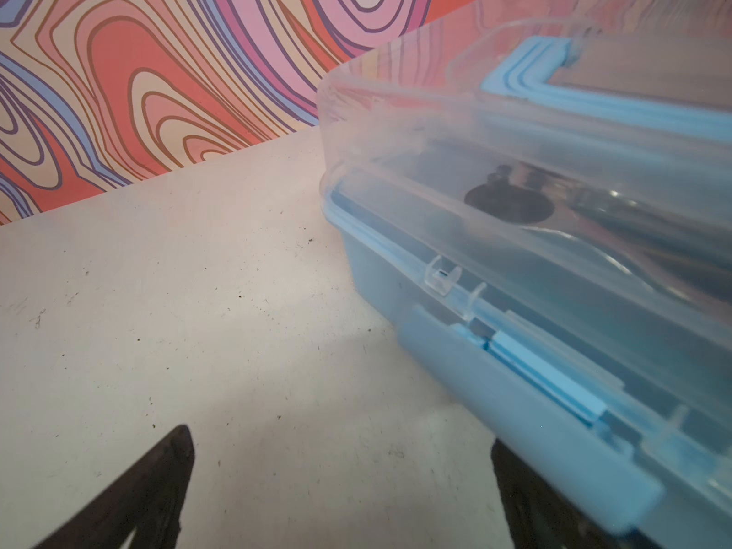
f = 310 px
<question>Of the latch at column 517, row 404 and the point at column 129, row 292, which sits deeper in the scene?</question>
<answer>The point at column 129, row 292.</answer>
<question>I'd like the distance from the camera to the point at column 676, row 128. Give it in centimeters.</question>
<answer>Around 7.5 cm.</answer>
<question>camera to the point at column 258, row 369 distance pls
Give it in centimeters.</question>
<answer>Around 18.9 cm.</answer>
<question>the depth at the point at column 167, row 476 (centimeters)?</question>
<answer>Around 7.7 cm.</answer>
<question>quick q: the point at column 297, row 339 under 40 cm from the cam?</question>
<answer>Yes.</answer>
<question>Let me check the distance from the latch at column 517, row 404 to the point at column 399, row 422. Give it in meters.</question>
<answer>Around 0.085 m.</answer>
